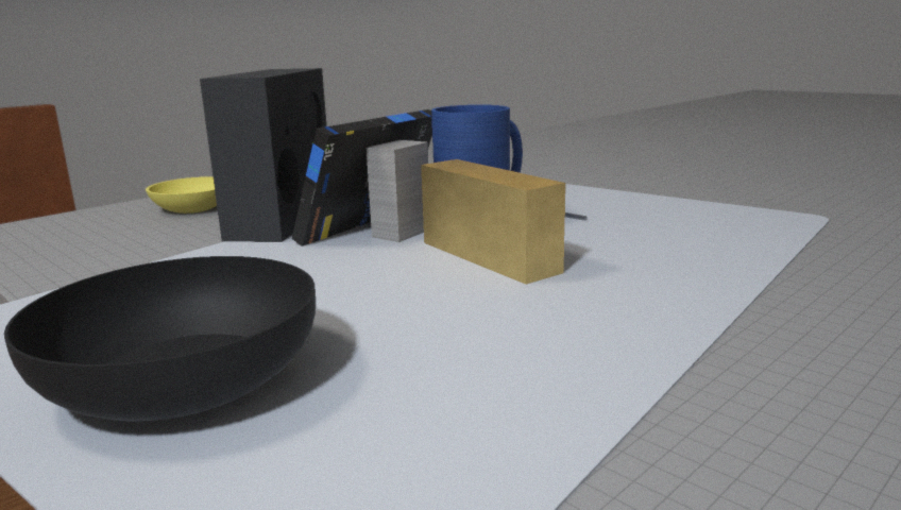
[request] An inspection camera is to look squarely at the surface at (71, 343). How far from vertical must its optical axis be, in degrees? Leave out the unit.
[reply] 51
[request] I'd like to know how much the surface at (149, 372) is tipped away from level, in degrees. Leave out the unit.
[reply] 88
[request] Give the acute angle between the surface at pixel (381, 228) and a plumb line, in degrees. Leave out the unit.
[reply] 0
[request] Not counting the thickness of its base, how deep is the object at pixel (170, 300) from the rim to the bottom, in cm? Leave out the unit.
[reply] 4.1
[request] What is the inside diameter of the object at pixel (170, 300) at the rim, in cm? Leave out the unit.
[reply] 14.5
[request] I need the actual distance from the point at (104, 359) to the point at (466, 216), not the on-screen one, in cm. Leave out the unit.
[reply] 27.3
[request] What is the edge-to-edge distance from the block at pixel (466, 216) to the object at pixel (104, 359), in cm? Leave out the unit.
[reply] 16.5
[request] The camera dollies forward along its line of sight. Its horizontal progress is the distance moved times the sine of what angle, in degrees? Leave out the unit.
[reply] 72
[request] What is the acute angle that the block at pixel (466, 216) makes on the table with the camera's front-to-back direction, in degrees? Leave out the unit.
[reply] 35
